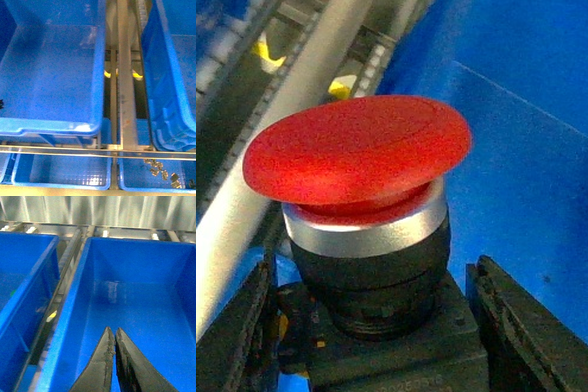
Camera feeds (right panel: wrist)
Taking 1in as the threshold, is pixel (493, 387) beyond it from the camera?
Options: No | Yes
Yes
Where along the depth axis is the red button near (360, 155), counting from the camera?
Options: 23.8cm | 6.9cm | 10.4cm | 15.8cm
6.9cm
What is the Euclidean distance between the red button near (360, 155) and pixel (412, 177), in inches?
0.3in
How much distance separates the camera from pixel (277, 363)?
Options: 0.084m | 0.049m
0.084m
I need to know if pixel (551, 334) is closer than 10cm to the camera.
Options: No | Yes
Yes
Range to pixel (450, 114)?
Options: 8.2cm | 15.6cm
8.2cm
